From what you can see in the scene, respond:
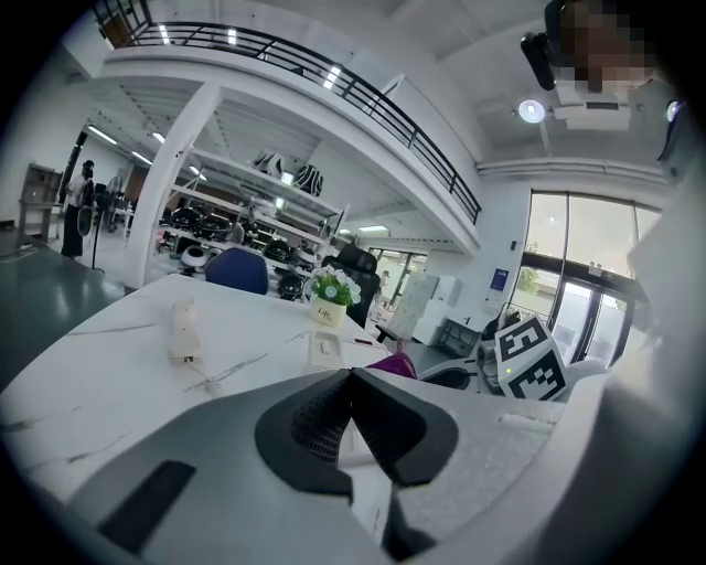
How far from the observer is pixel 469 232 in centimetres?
292.2

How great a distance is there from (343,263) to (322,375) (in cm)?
120.4

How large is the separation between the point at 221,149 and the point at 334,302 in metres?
4.489

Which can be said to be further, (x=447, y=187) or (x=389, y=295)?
(x=389, y=295)

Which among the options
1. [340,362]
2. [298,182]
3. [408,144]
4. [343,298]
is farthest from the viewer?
[408,144]

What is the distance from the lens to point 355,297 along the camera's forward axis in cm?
52.6

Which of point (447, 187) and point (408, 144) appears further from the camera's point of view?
point (447, 187)

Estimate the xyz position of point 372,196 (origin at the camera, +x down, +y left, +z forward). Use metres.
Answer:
(-1.880, -0.468, 3.331)

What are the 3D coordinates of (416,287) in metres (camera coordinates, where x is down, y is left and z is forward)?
(0.081, -1.660, 4.037)

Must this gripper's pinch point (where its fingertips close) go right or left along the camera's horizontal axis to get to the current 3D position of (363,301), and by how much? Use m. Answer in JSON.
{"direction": "right", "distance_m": 0.098}

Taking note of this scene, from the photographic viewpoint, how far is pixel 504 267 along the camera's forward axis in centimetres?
266.9

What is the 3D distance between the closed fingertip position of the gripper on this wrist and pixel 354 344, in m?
0.208

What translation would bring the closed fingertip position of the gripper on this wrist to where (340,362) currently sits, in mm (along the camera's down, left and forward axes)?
(72, 24, 143)

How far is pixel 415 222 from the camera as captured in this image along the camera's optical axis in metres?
3.654

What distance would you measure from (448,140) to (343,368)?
4492mm

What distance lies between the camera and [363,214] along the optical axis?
4.204 meters

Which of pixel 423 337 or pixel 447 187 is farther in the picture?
pixel 423 337

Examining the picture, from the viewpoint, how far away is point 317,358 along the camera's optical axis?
9.59 inches

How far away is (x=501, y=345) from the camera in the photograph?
149 millimetres

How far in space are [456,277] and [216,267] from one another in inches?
166.79

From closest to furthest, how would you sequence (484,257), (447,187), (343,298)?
(343,298) < (447,187) < (484,257)

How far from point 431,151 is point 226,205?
329.2 cm

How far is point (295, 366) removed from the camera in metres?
0.282

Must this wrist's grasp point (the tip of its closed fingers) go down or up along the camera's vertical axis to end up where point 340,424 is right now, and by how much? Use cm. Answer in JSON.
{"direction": "down", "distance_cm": 3.2}

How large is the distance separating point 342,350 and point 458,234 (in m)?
3.484

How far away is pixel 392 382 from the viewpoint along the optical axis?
86 mm

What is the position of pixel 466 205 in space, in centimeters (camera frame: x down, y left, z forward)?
(-175.4, -257.6, 308.6)
